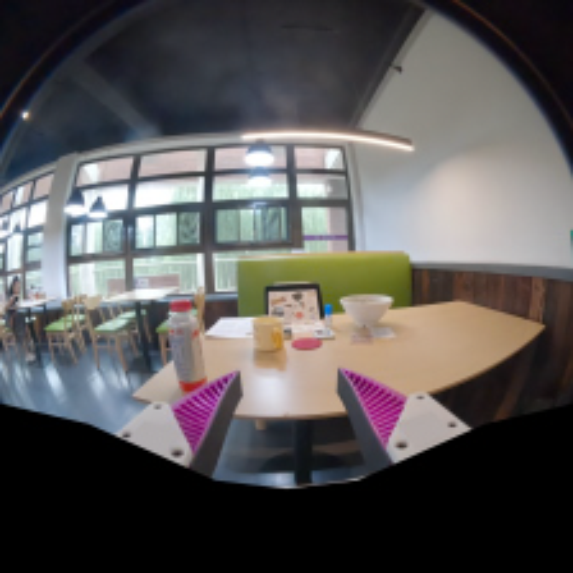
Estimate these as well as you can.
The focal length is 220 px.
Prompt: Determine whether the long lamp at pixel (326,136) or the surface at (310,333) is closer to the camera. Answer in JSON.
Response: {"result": "surface at (310,333)"}

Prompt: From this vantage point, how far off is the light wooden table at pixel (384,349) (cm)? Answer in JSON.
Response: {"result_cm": 54}

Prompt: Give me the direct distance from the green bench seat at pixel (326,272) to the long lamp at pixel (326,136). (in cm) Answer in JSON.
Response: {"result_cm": 92}

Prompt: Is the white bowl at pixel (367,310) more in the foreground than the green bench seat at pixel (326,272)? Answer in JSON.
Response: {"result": true}

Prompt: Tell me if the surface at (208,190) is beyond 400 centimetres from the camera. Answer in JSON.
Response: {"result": false}

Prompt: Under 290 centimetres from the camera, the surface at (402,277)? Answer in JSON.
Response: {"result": true}

